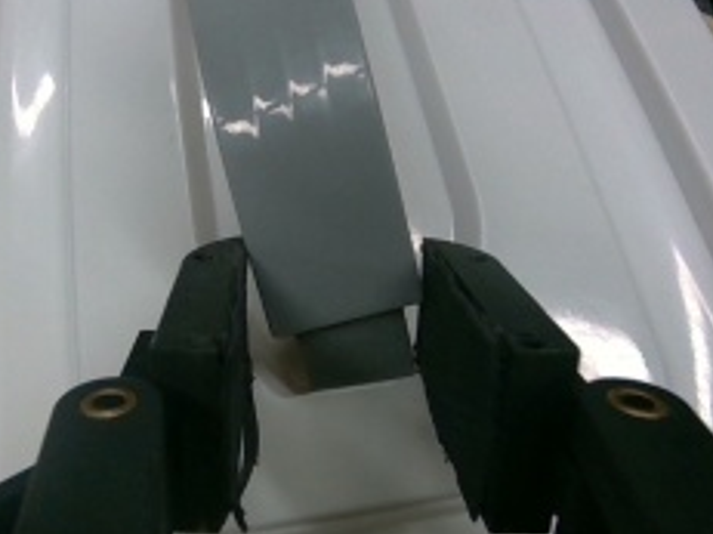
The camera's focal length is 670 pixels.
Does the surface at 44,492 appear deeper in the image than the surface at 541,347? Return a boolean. False
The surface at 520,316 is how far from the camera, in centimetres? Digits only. 8.7
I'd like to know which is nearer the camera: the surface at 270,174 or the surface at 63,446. surface at 63,446
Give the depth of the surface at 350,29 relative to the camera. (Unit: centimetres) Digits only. 11.8
